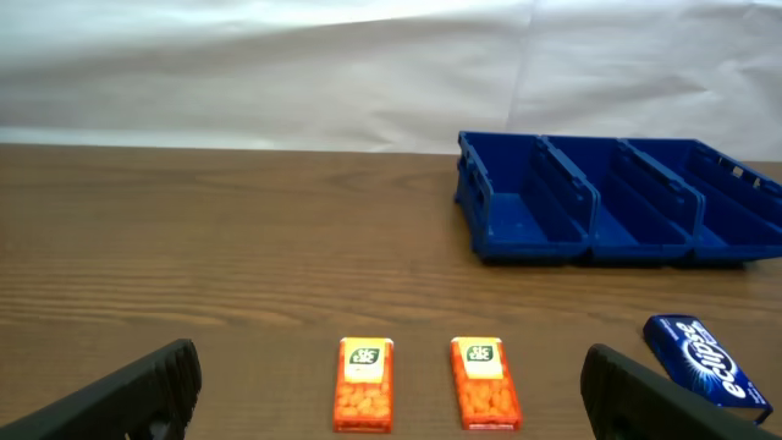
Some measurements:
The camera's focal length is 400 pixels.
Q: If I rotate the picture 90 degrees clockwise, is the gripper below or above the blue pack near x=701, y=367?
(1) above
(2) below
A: (1) above
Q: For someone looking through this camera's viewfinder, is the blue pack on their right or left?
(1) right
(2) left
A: (1) right
